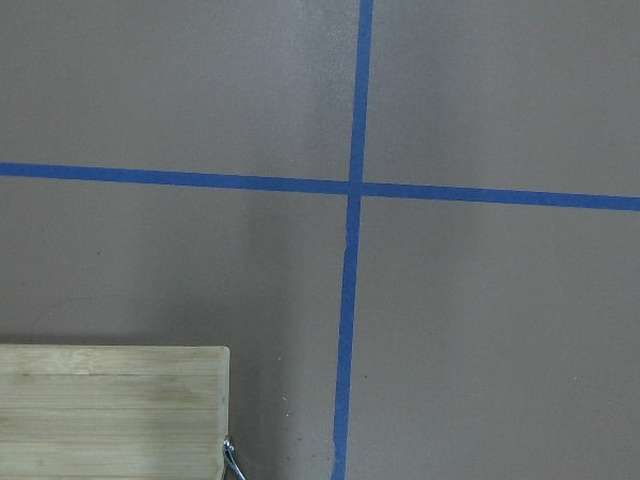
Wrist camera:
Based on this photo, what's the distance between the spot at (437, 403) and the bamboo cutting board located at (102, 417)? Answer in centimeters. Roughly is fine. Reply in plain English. Straight-line distance, the spot at (437, 403) to the bamboo cutting board located at (102, 417): 24 cm.
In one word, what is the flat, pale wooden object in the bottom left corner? Board
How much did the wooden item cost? The photo doesn't show its price, so I can't tell.
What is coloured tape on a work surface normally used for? It is normally used to mark out lines or areas.
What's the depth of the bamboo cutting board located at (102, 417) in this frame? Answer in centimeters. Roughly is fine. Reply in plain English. The distance between the camera and the bamboo cutting board located at (102, 417) comes out to 34 cm.
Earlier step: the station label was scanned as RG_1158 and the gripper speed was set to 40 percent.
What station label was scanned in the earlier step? It was RG_1158.
